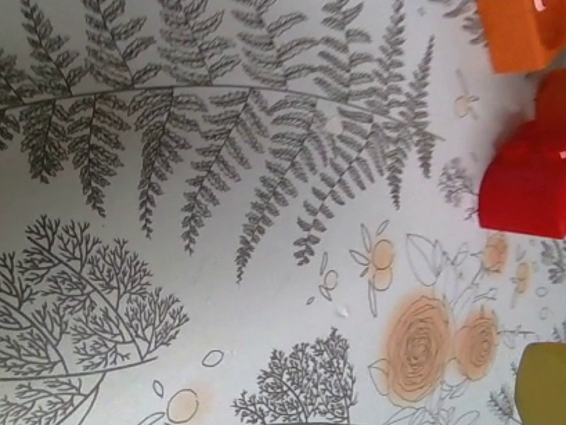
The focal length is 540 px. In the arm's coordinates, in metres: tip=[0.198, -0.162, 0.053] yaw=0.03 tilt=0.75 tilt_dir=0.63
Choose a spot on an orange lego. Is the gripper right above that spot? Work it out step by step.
Orange lego: pixel (526, 14)
Spot straight below the gripper: (139, 312)
Gap right in the picture ≈ 0.144 m
Gap up in the picture ≈ 0.084 m
Picture right, in the arm's axes = (cos(yaw), sin(yaw)) = (cos(0.03), sin(0.03)) = (1.000, 0.030)
Picture up, in the arm's axes = (-sin(yaw), cos(yaw)) = (-0.030, 1.000)
Move = gap right · picture right + gap up · picture up = 0.144 · (1.000, 0.030) + 0.084 · (-0.030, 1.000) = (0.141, 0.088) m
New position = tip + move = (0.198, -0.162) + (0.141, 0.088) = (0.339, -0.074) m
Distance to move = √(0.141² + 0.088²) = 0.166 m
Lined up (within 0.02 m)? 0.166 ≥ 0.02, so no
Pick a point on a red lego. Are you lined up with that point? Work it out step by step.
Red lego: pixel (539, 182)
Spot straight below the gripper: (139, 312)
Gap right in the picture ≈ 0.150 m
Gap up in the picture ≈ 0.024 m
Picture right, in the arm's axes = (cos(yaw), sin(yaw)) = (cos(0.03), sin(0.03)) = (1.000, 0.030)
Picture up, in the arm's axes = (-sin(yaw), cos(yaw)) = (-0.030, 1.000)
Move = gap right · picture right + gap up · picture up = 0.150 · (1.000, 0.030) + 0.024 · (-0.030, 1.000) = (0.149, 0.029) m
New position = tip + move = (0.198, -0.162) + (0.149, 0.029) = (0.347, -0.133) m
Distance to move = √(0.149² + 0.029²) = 0.152 m
Lined up (within 0.02 m)? 0.152 ≥ 0.02, so no
